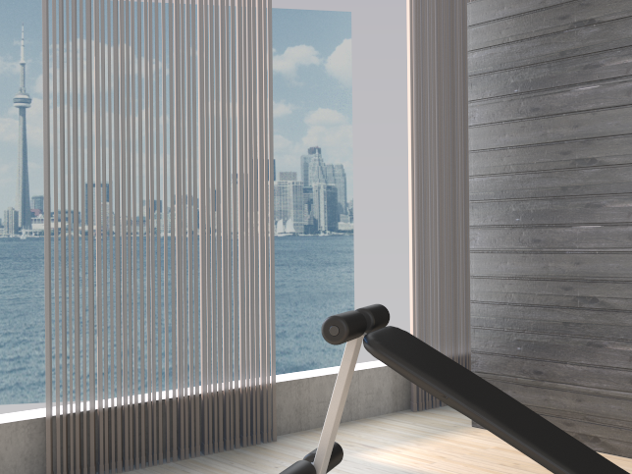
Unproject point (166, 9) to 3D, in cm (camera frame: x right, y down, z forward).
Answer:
(-556, -851, 3294)

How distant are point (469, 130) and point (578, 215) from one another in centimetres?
78

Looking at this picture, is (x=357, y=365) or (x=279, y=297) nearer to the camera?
(x=357, y=365)

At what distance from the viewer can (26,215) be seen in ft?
106

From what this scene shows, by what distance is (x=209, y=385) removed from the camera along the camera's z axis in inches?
155

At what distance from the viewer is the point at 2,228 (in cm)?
3203

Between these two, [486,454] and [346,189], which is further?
[346,189]

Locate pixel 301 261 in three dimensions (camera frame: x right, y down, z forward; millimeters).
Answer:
(-533, 946, 33701)

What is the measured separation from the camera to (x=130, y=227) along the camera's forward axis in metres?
3.69

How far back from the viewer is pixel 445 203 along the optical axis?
4922 millimetres

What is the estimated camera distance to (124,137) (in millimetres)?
3680

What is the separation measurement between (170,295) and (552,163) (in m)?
29.8

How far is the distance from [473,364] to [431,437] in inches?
17.4

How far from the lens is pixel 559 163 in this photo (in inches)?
155

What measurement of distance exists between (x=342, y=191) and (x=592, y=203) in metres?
30.2

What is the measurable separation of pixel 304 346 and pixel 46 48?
30.6m

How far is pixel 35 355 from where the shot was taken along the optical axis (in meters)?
32.2

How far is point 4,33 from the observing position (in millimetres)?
32060

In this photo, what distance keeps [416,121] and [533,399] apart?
165 cm

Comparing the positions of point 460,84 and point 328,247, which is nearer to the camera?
point 460,84

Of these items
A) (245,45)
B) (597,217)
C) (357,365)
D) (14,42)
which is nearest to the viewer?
(597,217)

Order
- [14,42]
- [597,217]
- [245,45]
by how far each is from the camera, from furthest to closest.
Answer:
[14,42], [245,45], [597,217]

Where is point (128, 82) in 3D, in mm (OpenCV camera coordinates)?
(-781, -643, 3694)
